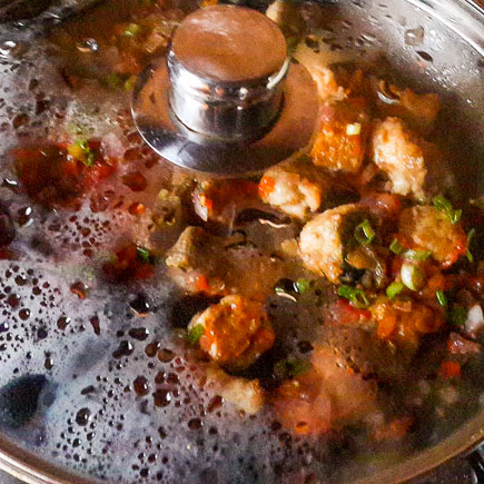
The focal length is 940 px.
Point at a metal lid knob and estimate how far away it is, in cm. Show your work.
Pixel: (226, 94)
Endpoints: (132, 102), (313, 87)
Size in pixels = √((313 − 132)² + (102 − 87)²) = 182 px
Actual size ≈ 6.6 cm
Distance = focal length × actual size / size in pixels = 940 × 6.6 / 182 = 34.1 cm
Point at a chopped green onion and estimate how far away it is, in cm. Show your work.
Pixel: (290, 368)
Endpoints: (274, 372), (308, 364)
Size in pixels = √((308 − 274)² + (372 − 364)²) = 35 px
Actual size ≈ 1.2 cm
Distance = focal length × actual size / size in pixels = 940 × 1.2 / 35 = 32.2 cm
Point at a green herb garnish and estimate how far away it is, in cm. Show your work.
Pixel: (467, 246)
Endpoints: (470, 263), (472, 228)
Size in pixels = √((472 − 470)² + (263 − 228)²) = 35 px
Actual size ≈ 1.3 cm
Distance = focal length × actual size / size in pixels = 940 × 1.3 / 35 = 34.9 cm
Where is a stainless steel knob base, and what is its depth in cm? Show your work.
Pixel: (213, 147)
Endpoints: (135, 120), (313, 129)
Size in pixels = √((313 − 135)² + (129 − 120)²) = 178 px
Actual size ≈ 6.8 cm
Distance = focal length × actual size / size in pixels = 940 × 6.8 / 178 = 35.9 cm
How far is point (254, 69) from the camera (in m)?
0.325
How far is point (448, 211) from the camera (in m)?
0.347
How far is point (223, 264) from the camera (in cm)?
34.5
